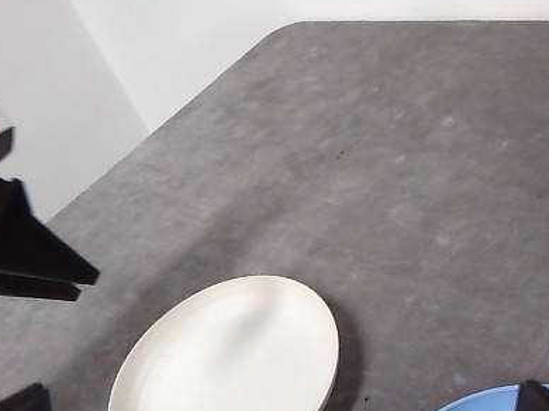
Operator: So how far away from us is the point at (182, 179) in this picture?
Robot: 79.8 cm
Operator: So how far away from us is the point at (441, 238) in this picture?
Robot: 55.6 cm
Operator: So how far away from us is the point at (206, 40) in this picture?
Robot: 121.8 cm
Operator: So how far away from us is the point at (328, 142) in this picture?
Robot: 74.2 cm
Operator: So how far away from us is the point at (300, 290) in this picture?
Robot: 54.1 cm
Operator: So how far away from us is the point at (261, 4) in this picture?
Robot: 106.8 cm
